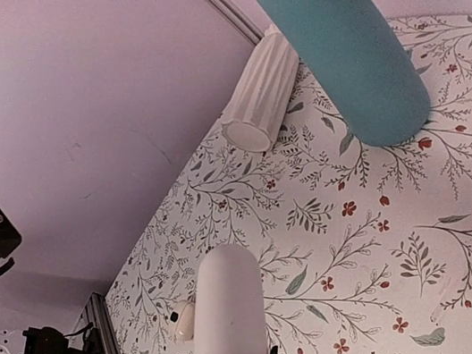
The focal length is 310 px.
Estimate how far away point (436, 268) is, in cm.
20.3
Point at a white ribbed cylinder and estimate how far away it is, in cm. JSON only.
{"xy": [252, 118], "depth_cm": 38.1}
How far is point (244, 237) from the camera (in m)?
0.389
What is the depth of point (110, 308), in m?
0.573
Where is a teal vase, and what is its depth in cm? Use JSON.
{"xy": [351, 51], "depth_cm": 20.5}
